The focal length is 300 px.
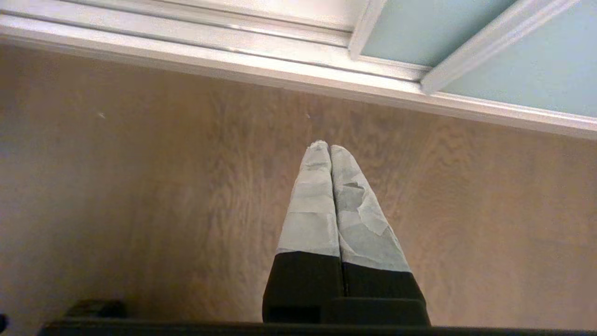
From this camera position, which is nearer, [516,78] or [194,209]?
[516,78]

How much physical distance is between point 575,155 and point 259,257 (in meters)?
0.718

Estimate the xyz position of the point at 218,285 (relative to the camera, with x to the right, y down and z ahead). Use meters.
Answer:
(-0.168, 0.239, 0.605)

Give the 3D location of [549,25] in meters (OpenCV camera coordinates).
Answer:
(0.250, -0.143, 0.297)

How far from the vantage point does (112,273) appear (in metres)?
0.595

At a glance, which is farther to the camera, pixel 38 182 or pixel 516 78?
pixel 38 182

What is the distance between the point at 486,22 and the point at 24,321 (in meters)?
0.949

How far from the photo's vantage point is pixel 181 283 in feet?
1.974

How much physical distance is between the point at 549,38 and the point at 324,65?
327 mm

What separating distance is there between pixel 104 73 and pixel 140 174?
0.219 m

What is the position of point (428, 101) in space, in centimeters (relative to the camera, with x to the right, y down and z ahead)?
(23.9, -12.5, 55.4)

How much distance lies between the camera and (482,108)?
557 millimetres

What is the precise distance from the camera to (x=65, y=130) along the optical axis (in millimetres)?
597

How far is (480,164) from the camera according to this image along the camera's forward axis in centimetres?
63.3

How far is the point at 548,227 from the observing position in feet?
2.093

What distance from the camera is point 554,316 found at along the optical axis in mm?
636

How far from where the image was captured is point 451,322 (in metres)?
0.604

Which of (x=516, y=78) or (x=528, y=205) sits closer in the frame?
(x=516, y=78)

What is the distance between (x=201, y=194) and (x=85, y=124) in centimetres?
27.6

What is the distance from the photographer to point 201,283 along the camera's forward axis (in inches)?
23.77

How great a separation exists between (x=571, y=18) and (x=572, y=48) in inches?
2.63
